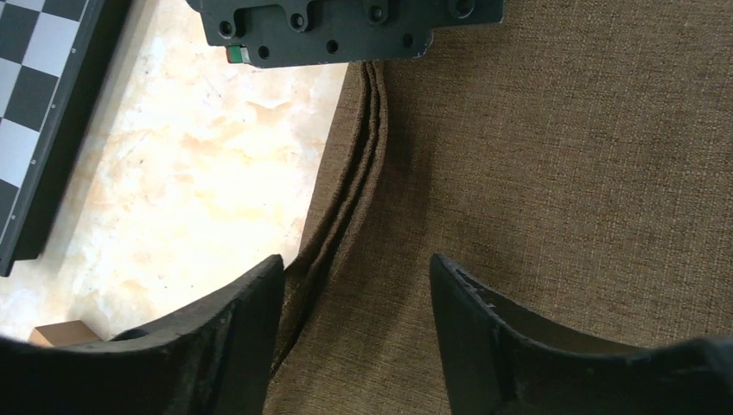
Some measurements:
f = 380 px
Euclidean the spot at pixel (358, 17)–the spot at pixel (487, 337) (mm)	85
viewer distance to the spot at pixel (77, 254) (mm)	233
larger camera distance the spot at pixel (358, 17) or the spot at pixel (660, 177)	spot at pixel (660, 177)
